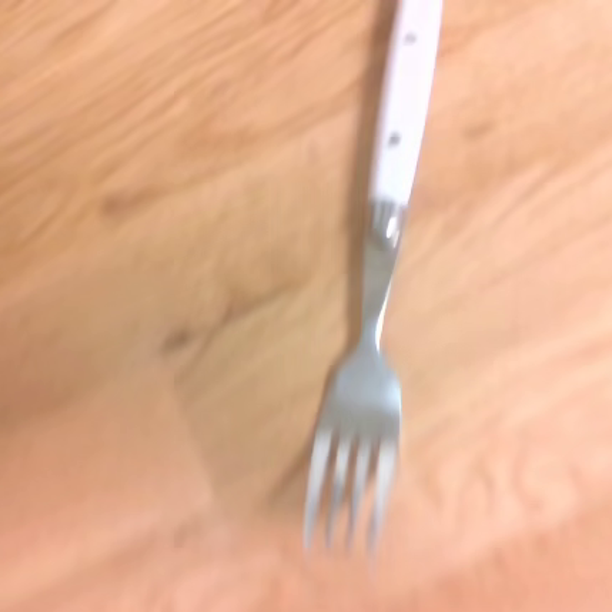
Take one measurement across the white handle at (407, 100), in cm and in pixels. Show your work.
Physical size ≈ 1.6 cm
Edge pixels: (382, 97), (429, 104)
Size in the image = √((429 − 382)² + (104 − 97)²) = 48 px
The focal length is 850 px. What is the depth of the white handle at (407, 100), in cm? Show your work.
Distance = focal length × physical size / size in the image = 850 × 1.6 / 48 = 28.3 cm
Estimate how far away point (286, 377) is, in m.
0.29
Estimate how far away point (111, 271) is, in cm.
30.5
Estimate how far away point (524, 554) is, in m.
0.26
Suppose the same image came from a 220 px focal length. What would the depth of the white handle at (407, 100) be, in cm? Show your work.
Distance = focal length × physical size / size in the image = 220 × 1.6 / 48 = 7.3 cm
